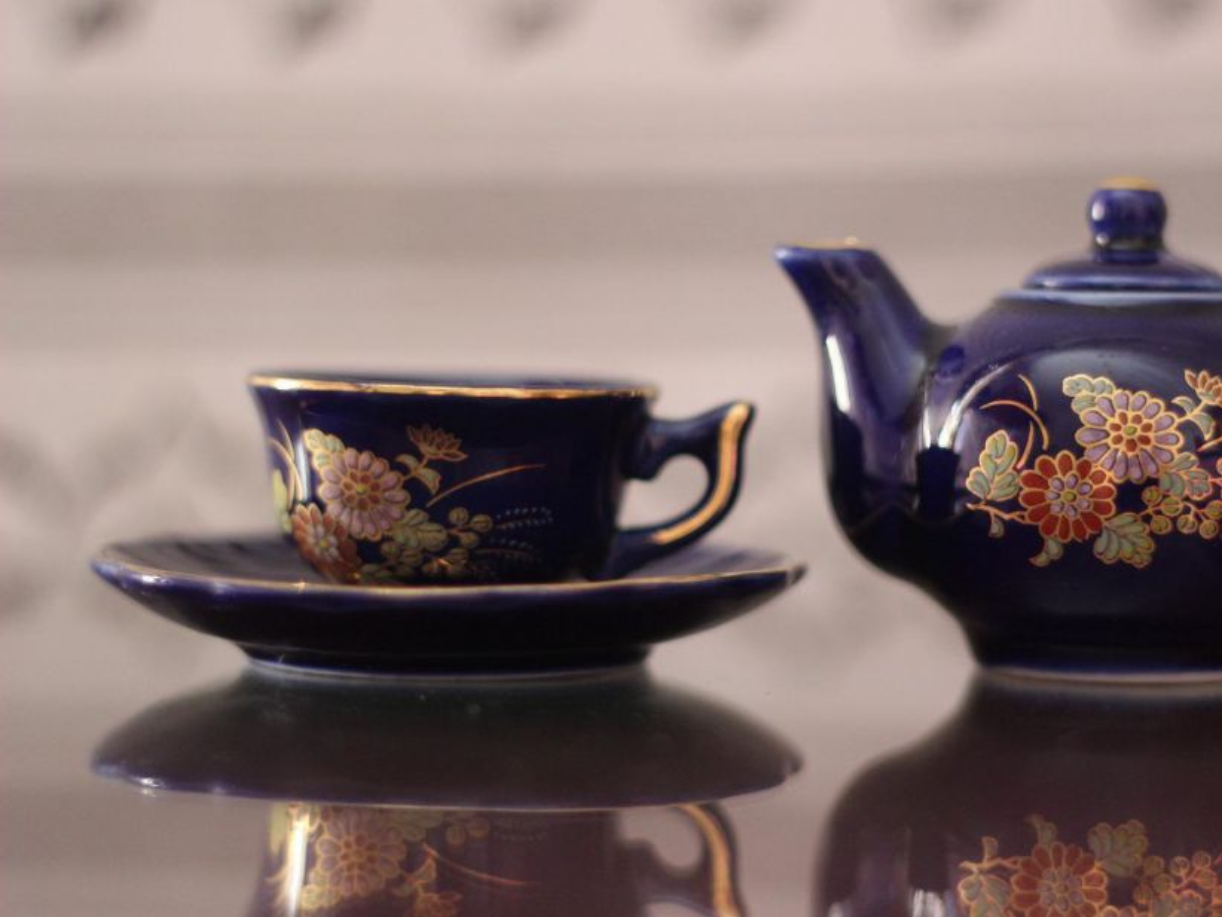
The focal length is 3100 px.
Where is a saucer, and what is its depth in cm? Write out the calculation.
Location: (437, 616)
Opposite edges: (92, 565), (787, 586)
Apparent size = √((787 − 92)² + (586 − 565)²) = 695 px
Physical size ≈ 8.6 cm
Distance from the camera = focal length × physical size / apparent size = 3100 × 8.6 / 695 = 38.4 cm
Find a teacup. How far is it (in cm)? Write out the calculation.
Location: (482, 471)
Opposite edges: (275, 471), (738, 477)
Apparent size = √((738 − 275)² + (477 − 471)²) = 463 px
Physical size ≈ 6.0 cm
Distance from the camera = focal length × physical size / apparent size = 3100 × 6.0 / 463 = 40.2 cm
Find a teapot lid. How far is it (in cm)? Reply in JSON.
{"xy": [1127, 248], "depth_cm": 41.5}
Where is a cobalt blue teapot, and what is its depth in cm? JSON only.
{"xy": [1121, 446], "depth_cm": 39.3}
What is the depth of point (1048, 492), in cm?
39.4
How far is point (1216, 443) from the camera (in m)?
0.394
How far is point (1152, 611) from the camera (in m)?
0.396
